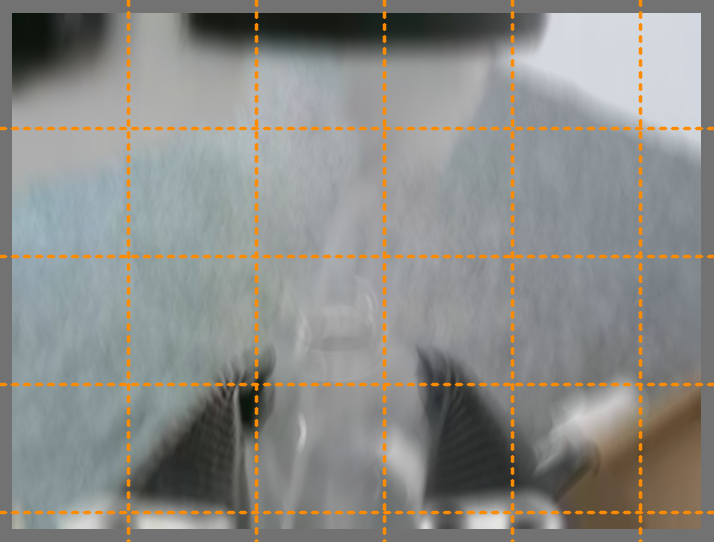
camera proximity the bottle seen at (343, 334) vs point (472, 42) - point (472, 42)
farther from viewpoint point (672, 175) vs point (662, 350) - point (672, 175)
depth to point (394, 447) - 8.7 inches
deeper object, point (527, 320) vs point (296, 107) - point (296, 107)
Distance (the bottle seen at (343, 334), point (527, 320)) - 4.3 inches
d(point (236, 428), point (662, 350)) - 10.5 inches
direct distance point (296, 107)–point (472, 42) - 14.8 inches
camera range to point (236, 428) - 3.6 inches
